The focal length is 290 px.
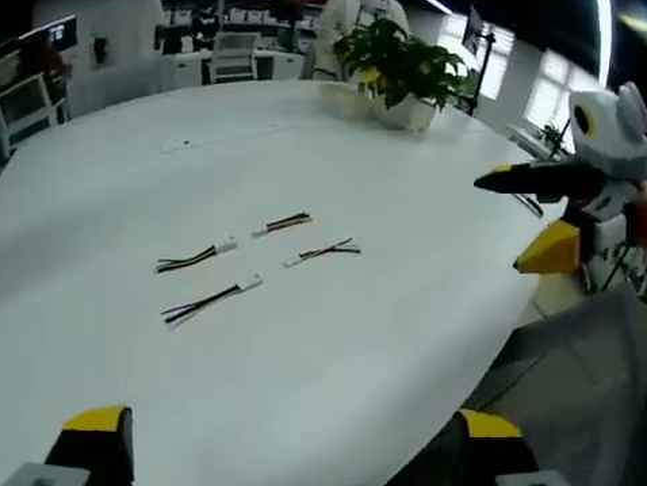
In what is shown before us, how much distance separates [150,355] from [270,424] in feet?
0.38

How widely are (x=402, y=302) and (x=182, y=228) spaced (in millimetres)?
270

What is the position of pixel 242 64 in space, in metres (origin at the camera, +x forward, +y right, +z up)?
(2.784, -0.871, 2.136)

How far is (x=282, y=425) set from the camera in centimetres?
17.8

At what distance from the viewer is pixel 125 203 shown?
1.101 feet

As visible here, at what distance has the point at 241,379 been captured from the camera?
0.20 m

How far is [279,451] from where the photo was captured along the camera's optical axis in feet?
0.53

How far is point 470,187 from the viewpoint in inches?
23.30

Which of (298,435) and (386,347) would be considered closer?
(298,435)

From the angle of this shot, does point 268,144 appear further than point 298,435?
Yes

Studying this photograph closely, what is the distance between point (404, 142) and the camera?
0.71 meters

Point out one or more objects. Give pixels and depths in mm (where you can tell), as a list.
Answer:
- longer black-and-yellow cable (211,303)
- big white round table (274,391): 197 mm
- white pot (409,114): 732 mm
- dark cable (325,252)

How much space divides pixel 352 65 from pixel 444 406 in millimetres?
906

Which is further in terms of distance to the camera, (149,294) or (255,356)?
(149,294)

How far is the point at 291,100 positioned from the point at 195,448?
0.94 meters

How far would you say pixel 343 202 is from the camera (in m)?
0.42

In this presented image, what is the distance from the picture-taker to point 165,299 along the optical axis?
23.8 cm

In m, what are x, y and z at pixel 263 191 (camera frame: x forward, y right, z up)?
(0.402, -0.086, 0.075)
